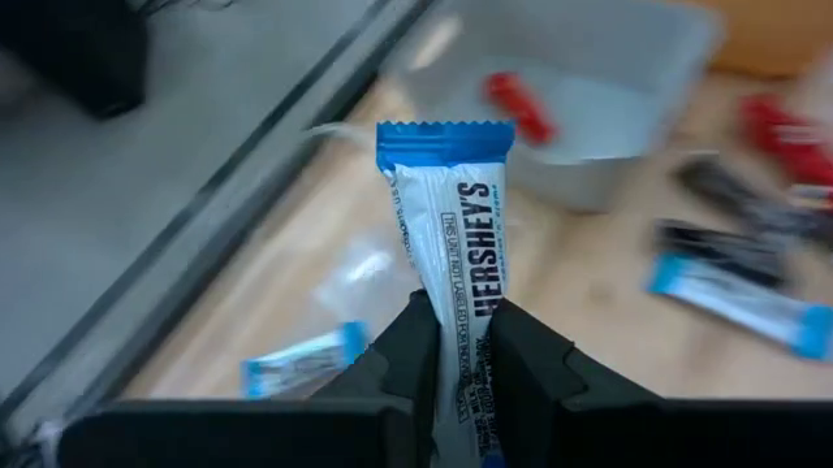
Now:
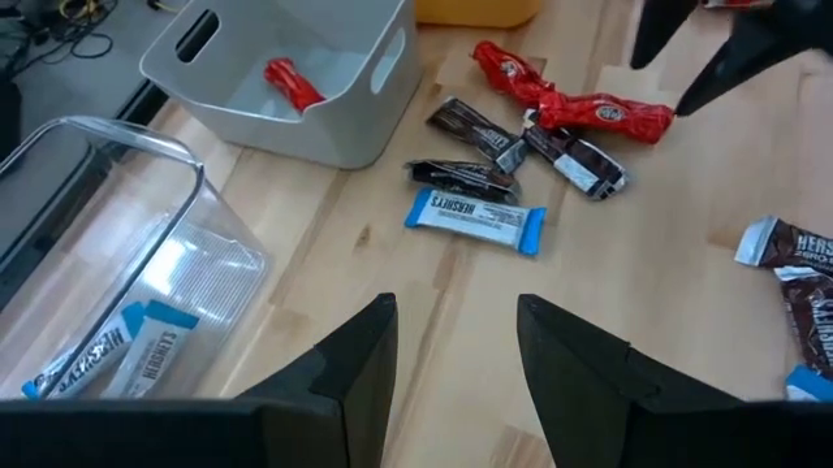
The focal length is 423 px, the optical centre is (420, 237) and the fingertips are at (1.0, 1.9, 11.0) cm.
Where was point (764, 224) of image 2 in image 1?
out of view
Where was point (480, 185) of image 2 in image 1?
[749, 266]
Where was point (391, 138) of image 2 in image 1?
[628, 186]
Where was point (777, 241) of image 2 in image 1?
out of view
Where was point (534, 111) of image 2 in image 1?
[815, 189]
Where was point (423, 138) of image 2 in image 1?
[664, 192]
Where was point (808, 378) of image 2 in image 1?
out of view
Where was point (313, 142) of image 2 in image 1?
[567, 186]
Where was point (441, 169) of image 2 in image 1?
[699, 239]
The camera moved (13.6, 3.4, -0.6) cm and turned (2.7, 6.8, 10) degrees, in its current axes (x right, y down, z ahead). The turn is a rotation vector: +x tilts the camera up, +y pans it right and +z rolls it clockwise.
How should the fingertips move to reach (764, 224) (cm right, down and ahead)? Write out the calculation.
Same point in image 1: out of view, so can't triangulate
Depth ~ 24.6 cm
Right of the camera ~ 20.3 cm
Down from the camera ~ -0.8 cm
Offset = (right, down, depth) - fingertips = (20.3, -0.8, 24.6) - (1.0, 1.9, 11.0) = (19.3, -2.7, 13.6) cm
Between the fingers? no
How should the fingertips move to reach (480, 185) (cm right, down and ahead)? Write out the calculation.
Same point in image 1: (749, 266)
Lens distortion: small
With the camera's turn undone = (749, 266) rotated by (-2.7, -6.8, -10) degrees = (677, 234)
Shift in x = 677 - 480 = 197 px
Pixels from centre = 677 - 420 = 257 px
Depth = (focal length * move right - pixels from centre * move ahead) / shift = (423 * 13.6 - 257 * (-0.6)) / 197 = (5752.8 - (-154.2)) / 197 = 5907 / 197 = 30.0 cm
Right of the camera = (x - centre x) * depth / focal length = (480 - 420) * 30.0 / 423 = 4.3 cm
Down from the camera = (y - centre y) * depth / focal length = (185 - 237) * 30.0 / 423 = -3.7 cm
Offset = (right, down, depth) - fingertips = (4.3, -3.7, 30.0) - (1.0, 1.9, 11.0) = (3.3, -5.6, 19.0) cm
Between the fingers? no
